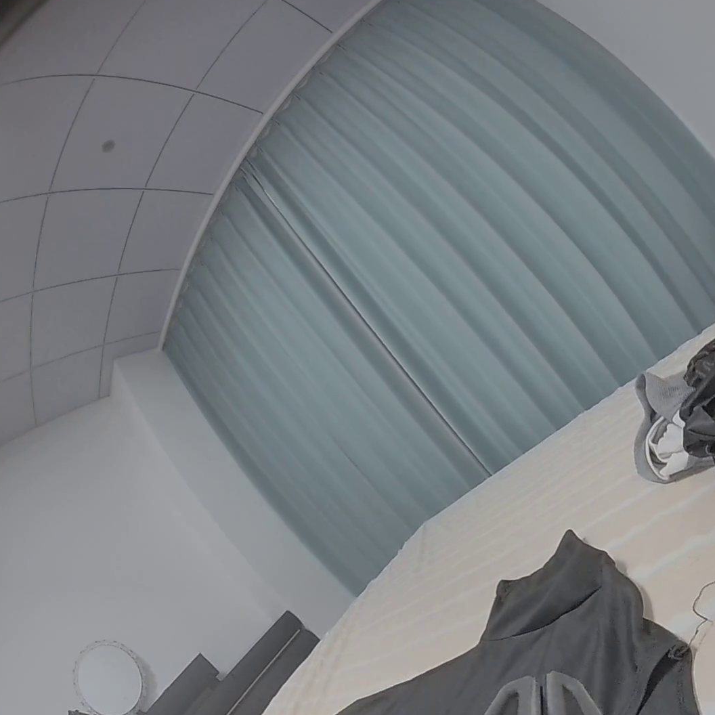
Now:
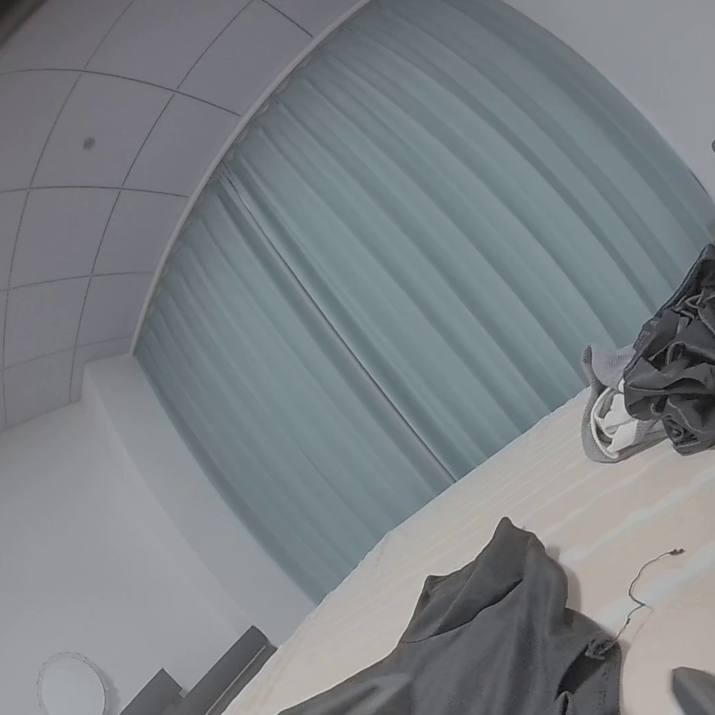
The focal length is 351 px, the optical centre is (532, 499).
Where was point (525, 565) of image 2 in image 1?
[601, 579]
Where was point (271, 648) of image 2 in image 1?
[309, 634]
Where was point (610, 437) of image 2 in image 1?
[663, 461]
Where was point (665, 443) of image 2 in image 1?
[712, 472]
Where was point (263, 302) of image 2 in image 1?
[296, 299]
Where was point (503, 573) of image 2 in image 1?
[580, 584]
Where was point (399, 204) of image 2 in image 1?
[430, 201]
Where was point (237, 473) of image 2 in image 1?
[272, 464]
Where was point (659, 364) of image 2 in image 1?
[713, 410]
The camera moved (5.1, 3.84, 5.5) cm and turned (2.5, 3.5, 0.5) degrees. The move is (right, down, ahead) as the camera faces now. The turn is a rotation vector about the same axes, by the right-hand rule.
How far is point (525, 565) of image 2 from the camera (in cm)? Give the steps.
In image 1: (601, 579)
Lens distortion: small
Corrected for the turn = (601, 579) rotated by (-2.5, -3.5, -0.5) degrees = (580, 594)
Parallax in x = 580 - 525 = 55 px
Pixels from centre = 580 - 532 = 48 px
Depth = (focal length · move right - pixels from centre · move ahead) / parallax = (351 · 5.1 - 48 · 5.5) / 55 = (1790.1 - 264) / 55 = 1526.1 / 55 = 27.7 cm
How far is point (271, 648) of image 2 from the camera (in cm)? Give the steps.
In image 1: (309, 634)
Lens distortion: too large to triangulate
Depth ≈ 185.0 cm
